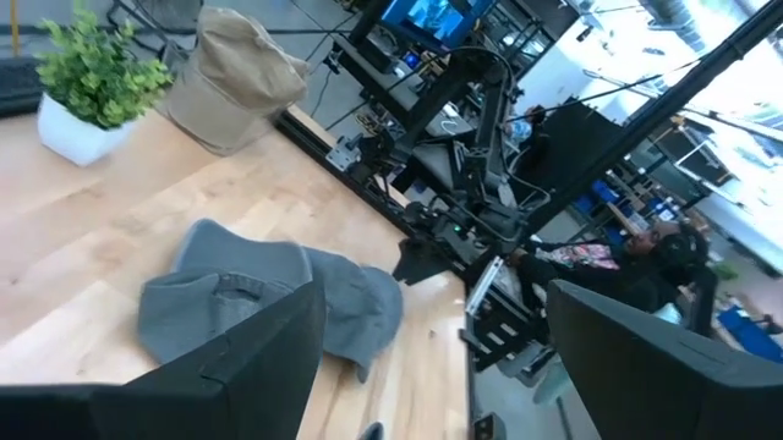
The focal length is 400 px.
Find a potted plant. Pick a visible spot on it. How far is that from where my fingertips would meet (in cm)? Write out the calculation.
Where the fingertips would meet: at (431, 293), depth ≈ 11.0 cm
Potted plant: at (102, 84), depth ≈ 40.9 cm
Forward = object depth - fingertip depth = 40.9 - 11.0 = 29.9 cm
Right of the fingertips ≈ -31.5 cm
Down from the fingertips ≈ -16.4 cm
Straight-line distance = sqrt(forward^2 + right^2 + down^2) = sqrt(29.9^2 + (-31.5)^2 + (-16.4)^2) = 46.4 cm
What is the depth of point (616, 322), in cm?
7.7
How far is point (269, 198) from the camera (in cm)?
67.4
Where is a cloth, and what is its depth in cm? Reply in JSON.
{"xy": [235, 273], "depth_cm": 48.7}
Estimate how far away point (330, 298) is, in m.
0.565
